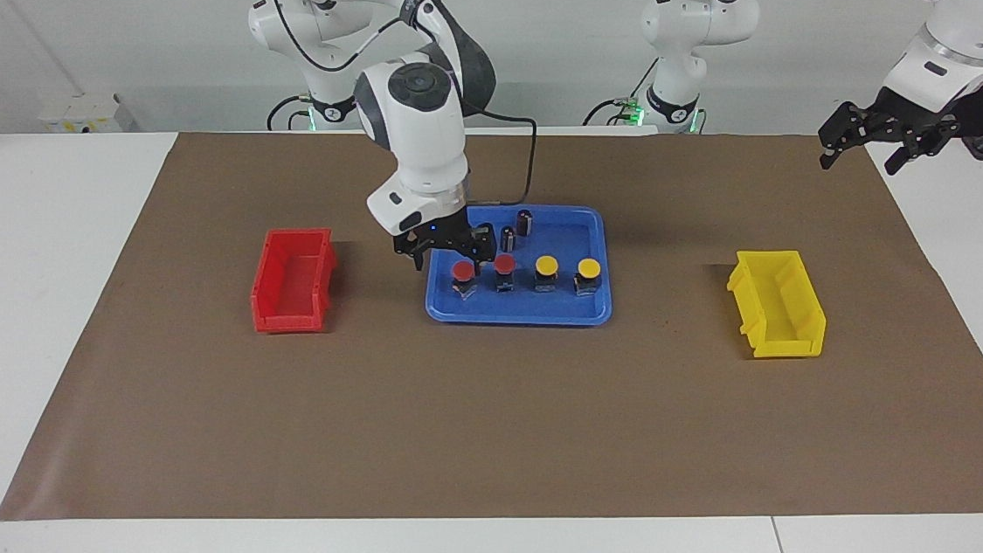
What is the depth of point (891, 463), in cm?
83.9
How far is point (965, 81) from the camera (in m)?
0.557
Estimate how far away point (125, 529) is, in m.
0.763
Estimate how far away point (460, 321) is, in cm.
95.6
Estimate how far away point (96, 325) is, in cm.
94.9
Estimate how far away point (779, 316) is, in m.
0.977
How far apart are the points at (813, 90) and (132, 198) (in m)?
2.140
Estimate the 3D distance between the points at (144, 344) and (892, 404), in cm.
127.2
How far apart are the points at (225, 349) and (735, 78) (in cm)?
180.8
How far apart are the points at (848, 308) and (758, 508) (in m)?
0.429
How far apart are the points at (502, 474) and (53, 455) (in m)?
0.688
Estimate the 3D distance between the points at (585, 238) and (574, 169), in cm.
18.9
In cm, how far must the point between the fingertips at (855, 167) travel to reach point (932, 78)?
21.0
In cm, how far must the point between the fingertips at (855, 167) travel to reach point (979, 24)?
24.8
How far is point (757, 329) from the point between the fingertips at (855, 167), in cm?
30.7
